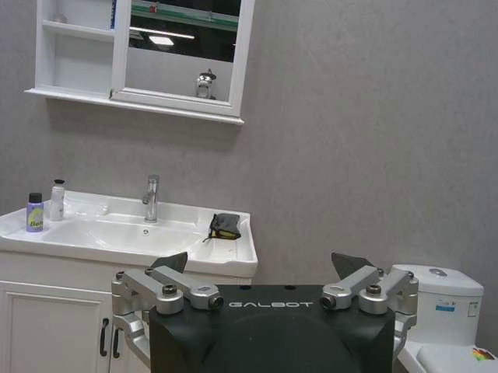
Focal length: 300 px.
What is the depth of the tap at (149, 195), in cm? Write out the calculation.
Physical size ≈ 19.6 cm
Opposite edges: (148, 222), (151, 175)
Apparent size = √((151 − 148)² + (222 − 175)²) = 47 px
Distance from the camera = focal length × physical size ÷ apparent size = 300 × 19.6 ÷ 47 = 125.1 cm
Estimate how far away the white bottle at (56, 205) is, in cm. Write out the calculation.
Physical size ≈ 14.7 cm
Opposite edges: (56, 220), (57, 180)
Apparent size = √((57 − 56)² + (220 − 180)²) = 40 px
Distance from the camera = focal length × physical size ÷ apparent size = 300 × 14.7 ÷ 40 = 110.2 cm
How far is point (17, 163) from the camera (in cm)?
122.9
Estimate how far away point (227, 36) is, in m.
1.111
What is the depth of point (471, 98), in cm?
128.5
